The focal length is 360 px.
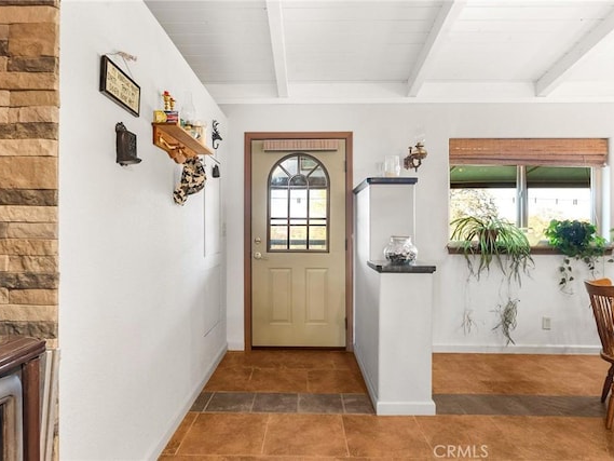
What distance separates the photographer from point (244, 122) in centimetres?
343

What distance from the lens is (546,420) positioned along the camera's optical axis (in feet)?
7.36

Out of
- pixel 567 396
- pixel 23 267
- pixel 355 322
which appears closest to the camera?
pixel 23 267

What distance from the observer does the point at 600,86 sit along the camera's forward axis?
3420 mm

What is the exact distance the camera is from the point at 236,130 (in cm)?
343

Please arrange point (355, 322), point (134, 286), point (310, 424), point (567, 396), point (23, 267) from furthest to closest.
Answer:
point (355, 322) → point (567, 396) → point (310, 424) → point (134, 286) → point (23, 267)

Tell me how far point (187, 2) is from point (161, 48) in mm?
549

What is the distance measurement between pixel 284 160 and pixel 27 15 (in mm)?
2466

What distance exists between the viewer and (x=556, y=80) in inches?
123

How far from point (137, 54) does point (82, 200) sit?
0.81 m

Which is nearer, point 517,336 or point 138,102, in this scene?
point 138,102

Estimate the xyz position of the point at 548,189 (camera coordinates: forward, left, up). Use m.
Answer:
(3.52, -2.33, 0.40)

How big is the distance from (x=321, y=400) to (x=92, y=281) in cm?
176

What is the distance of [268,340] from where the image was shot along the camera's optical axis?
3466 millimetres

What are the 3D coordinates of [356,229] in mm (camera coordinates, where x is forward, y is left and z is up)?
(3345, -460, 10)

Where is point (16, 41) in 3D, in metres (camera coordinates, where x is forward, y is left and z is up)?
(1.07, 0.90, 0.58)

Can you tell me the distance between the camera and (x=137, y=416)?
5.24ft

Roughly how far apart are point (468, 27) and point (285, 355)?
3.00 metres

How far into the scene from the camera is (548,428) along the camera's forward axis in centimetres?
216

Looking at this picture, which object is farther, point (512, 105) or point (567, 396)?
point (512, 105)

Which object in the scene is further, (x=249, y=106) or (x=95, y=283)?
(x=249, y=106)

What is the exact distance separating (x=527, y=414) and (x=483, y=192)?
1974mm

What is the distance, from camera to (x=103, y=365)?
4.34 ft
